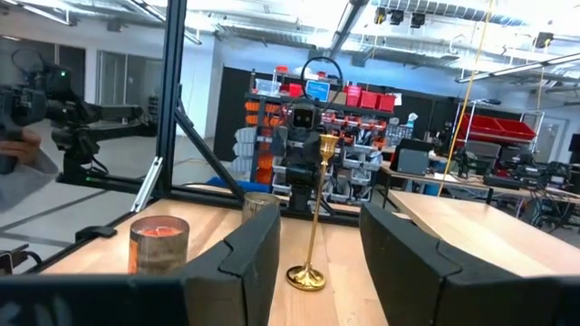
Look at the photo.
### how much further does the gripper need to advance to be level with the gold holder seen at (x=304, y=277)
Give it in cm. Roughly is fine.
29 cm

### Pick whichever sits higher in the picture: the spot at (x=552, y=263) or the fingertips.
The fingertips

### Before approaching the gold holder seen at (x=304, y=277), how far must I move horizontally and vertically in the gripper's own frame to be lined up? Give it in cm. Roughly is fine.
Right: 1 cm and down: 29 cm

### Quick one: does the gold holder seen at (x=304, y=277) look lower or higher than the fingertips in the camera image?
Lower

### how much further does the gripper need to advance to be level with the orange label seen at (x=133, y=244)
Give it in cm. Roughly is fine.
22 cm

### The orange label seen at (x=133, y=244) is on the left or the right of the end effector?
Left

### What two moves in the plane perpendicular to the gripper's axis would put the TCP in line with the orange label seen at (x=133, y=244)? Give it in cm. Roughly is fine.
Left: 22 cm and down: 17 cm

